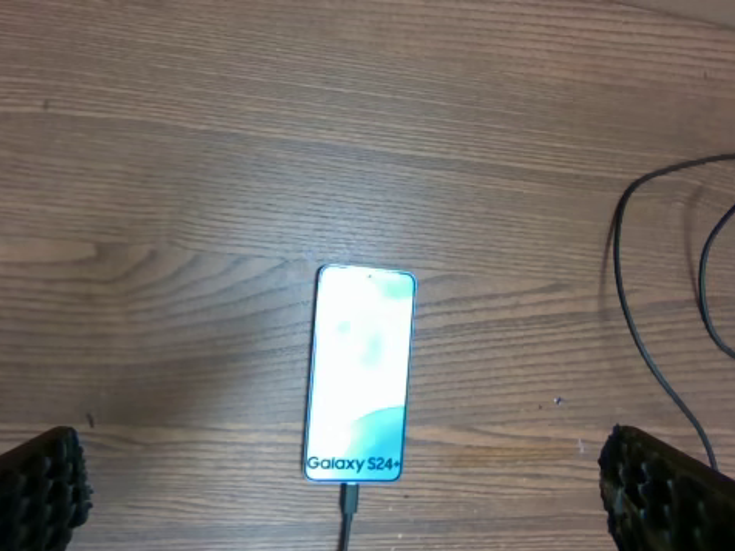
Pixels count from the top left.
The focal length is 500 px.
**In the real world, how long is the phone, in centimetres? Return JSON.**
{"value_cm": 15.7}

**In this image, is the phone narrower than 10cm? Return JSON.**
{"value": true}

